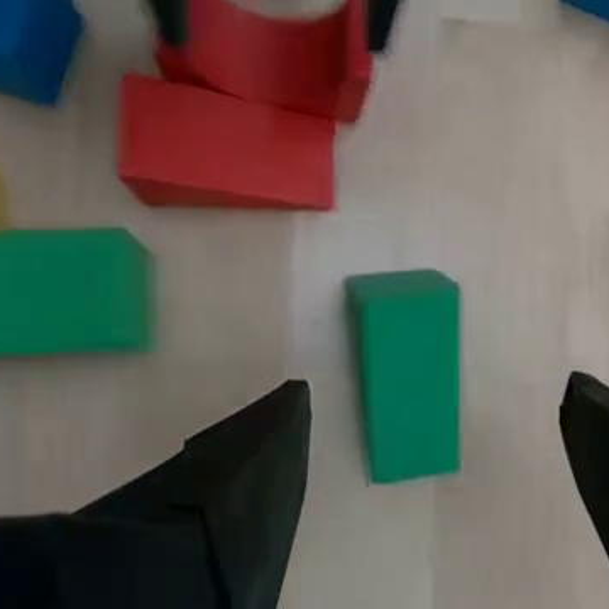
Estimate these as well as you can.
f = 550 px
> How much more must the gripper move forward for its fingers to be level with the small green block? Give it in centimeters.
4.5
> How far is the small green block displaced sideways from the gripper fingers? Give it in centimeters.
0.6 left
